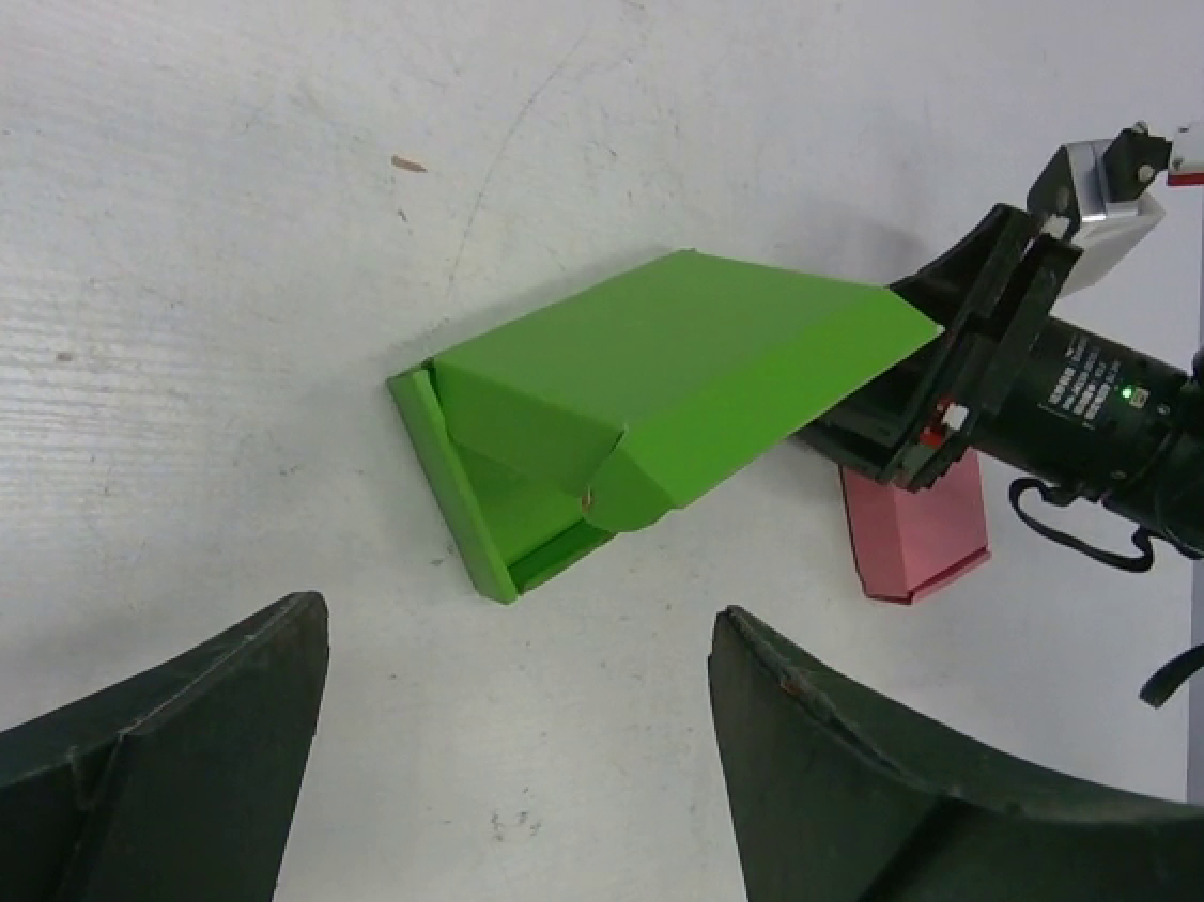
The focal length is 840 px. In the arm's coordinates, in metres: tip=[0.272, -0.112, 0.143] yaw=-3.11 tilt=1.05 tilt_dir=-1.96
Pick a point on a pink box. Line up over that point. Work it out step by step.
Pink box: pixel (916, 539)
Going straight down, the gripper lands at: (283, 586)
Error right in the picture ≈ 0.297 m
Error up in the picture ≈ 0.019 m
Picture right, in the arm's axes = (cos(yaw), sin(yaw)) = (cos(-3.11), sin(-3.11)) = (-1.000, -0.032)
Picture up, in the arm's axes = (-sin(yaw), cos(yaw)) = (0.032, -1.000)
Move = error right × picture right + error up × picture up = 0.297 × (-1.000, -0.032) + 0.019 × (0.032, -1.000) = (-0.296, -0.029) m
Goal = tip + move = (0.272, -0.112) + (-0.296, -0.029) = (-0.024, -0.141) m
Distance to move = √((-0.296)² + (-0.029)²) = 0.297 m
Lined up to begin with (within 0.02 m)? 0.297 ≥ 0.02, so no
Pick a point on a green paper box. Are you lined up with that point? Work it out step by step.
Green paper box: pixel (578, 422)
Going straight down, the gripper lands at: (283, 586)
Error right in the picture ≈ 0.045 m
Error up in the picture ≈ 0.045 m
Picture right, in the arm's axes = (cos(yaw), sin(yaw)) = (cos(-3.11), sin(-3.11)) = (-1.000, -0.032)
Picture up, in the arm's axes = (-sin(yaw), cos(yaw)) = (0.032, -1.000)
Move = error right × picture right + error up × picture up = 0.045 × (-1.000, -0.032) + 0.045 × (0.032, -1.000) = (-0.044, -0.046) m
Goal = tip + move = (0.272, -0.112) + (-0.044, -0.046) = (0.228, -0.158) m
Distance to move = √((-0.044)² + (-0.046)²) = 0.064 m
Lined up (within 0.02 m)? 0.064 ≥ 0.02, so no
